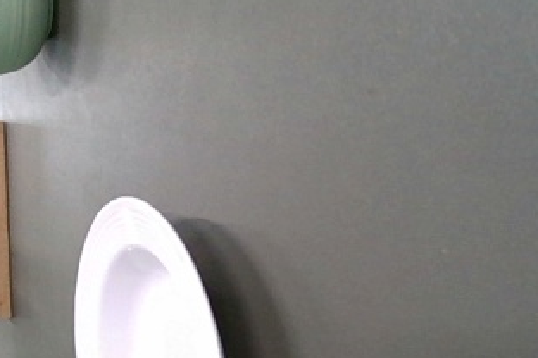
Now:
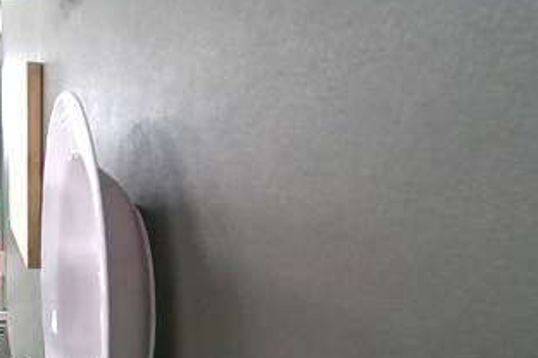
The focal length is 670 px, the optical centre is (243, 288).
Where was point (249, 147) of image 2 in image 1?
[357, 264]
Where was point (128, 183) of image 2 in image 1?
hidden
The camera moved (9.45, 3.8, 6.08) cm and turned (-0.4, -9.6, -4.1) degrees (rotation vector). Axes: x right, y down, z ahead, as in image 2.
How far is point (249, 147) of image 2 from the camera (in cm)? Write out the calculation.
In image 1: (357, 264)
Lens distortion: small
Without the rotation = (357, 264) rotated by (0.4, 9.6, 4.1) degrees = (479, 271)
Parallax in x = 479 − 249 = 230 px
Pixels from centre = 479 − 243 = 236 px
Depth = (focal length × move right − pixels from centre × move ahead) / parallax = (670 × 9.45 − 236 × 6.08) / 230 = (6331.5 − 1434.88) / 230 = 4896.62 / 230 = 21.3 cm
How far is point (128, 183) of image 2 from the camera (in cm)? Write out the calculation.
In image 1: hidden, so can't triangulate
Estimated depth ≈ 36.6 cm
